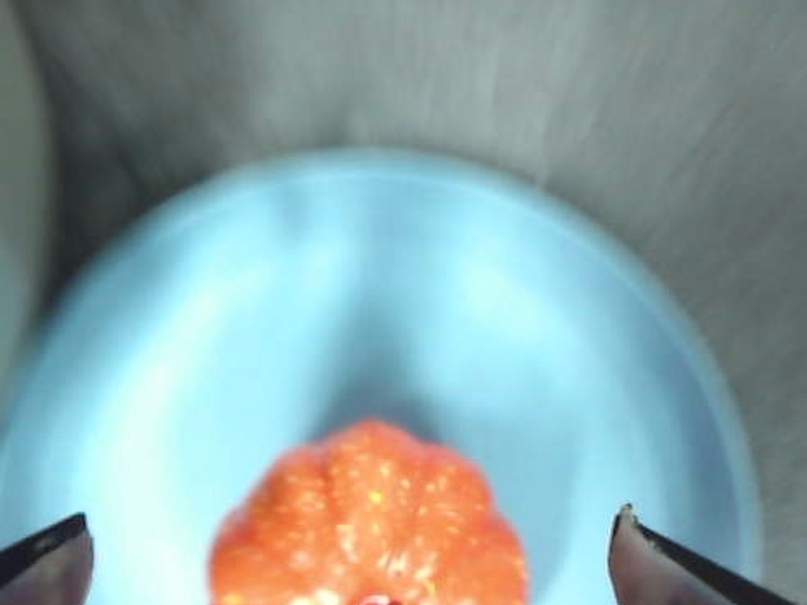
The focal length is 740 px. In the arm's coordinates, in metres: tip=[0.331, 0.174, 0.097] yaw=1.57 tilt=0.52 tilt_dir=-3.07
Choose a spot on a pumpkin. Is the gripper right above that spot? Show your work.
Pumpkin: pixel (369, 592)
Where the gripper would land: (358, 528)
Offset right in the image ~ 0.003 m
Offset up in the image ~ -0.014 m
Image right, in the arm's axes = (cos(yaw), sin(yaw)) = (cos(1.57), sin(1.57)) = (0.001, 1.000)
Image up, in the arm's axes = (-sin(yaw), cos(yaw)) = (-1.000, 0.001)
Move = offset right * image right + offset up * image up = 0.003 * (0.001, 1.000) + (-0.014) * (-1.000, 0.001) = (0.014, 0.003) m
Target = tip + move = (0.331, 0.174) + (0.014, 0.003) = (0.345, 0.177) m
Distance to move = sqrt(0.014**2 + 0.003**2) = 0.014 m
Lined up (within 0.02 m)? 0.014 < 0.02, so yes
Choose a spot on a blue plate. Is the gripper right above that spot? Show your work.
Blue plate: pixel (228, 328)
Where the gripper would land: (358, 528)
Offset right in the image ~ -0.041 m
Offset up in the image ~ 0.057 m
Image right, in the arm's axes = (cos(yaw), sin(yaw)) = (cos(1.57), sin(1.57)) = (0.001, 1.000)
Image up, in the arm's axes = (-sin(yaw), cos(yaw)) = (-1.000, 0.001)
Move = offset right * image right + offset up * image up = -0.041 * (0.001, 1.000) + 0.057 * (-1.000, 0.001) = (-0.057, -0.041) m
Target = tip + move = (0.331, 0.174) + (-0.057, -0.041) = (0.274, 0.133) m
Distance to move = sqrt((-0.057)**2 + (-0.041)**2) = 0.070 m
Lined up (within 0.02 m)? 0.070 >= 0.02, so no
